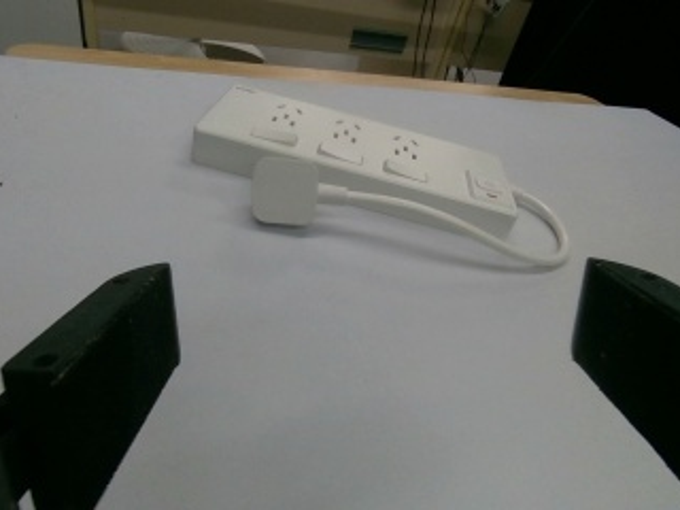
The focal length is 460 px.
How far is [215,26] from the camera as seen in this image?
53.28 inches

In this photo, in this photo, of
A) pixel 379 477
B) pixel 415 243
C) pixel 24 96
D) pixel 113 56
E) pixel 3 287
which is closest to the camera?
pixel 379 477

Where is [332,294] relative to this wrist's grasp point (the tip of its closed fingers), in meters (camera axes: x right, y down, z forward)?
(-0.010, 0.013, 0.123)

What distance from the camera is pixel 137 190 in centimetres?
26.3

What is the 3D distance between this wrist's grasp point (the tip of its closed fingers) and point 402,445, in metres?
0.097

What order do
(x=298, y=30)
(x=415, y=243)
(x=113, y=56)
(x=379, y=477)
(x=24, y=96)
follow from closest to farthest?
(x=379, y=477) < (x=415, y=243) < (x=24, y=96) < (x=113, y=56) < (x=298, y=30)

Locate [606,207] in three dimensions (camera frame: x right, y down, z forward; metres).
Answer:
(0.227, -0.041, 0.396)

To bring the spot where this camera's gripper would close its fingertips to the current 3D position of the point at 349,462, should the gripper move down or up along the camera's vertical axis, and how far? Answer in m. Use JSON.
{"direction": "down", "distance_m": 0.069}

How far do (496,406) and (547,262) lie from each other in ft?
0.412

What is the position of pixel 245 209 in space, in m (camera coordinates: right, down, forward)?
(-0.056, -0.027, 0.273)

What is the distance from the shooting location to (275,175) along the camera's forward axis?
0.829 feet

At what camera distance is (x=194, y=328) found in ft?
0.654

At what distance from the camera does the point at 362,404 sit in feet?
0.625

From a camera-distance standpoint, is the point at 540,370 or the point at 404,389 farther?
the point at 540,370

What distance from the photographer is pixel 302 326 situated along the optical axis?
21.5cm

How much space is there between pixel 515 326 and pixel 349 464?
0.421ft

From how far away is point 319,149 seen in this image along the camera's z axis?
294 mm

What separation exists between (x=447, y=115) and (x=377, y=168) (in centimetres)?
21.4

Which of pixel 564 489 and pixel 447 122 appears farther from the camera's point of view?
pixel 447 122

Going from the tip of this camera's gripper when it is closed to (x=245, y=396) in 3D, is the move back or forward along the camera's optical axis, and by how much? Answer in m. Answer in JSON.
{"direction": "forward", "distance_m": 0.067}

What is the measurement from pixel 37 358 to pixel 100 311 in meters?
0.014

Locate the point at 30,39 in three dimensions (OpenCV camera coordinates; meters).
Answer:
(-0.823, -0.574, 1.195)

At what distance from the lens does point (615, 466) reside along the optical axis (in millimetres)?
197

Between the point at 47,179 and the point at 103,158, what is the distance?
3.7cm

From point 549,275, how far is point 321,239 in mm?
148

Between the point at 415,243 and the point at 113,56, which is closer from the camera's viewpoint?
the point at 415,243

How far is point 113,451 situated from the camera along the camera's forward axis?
0.074m
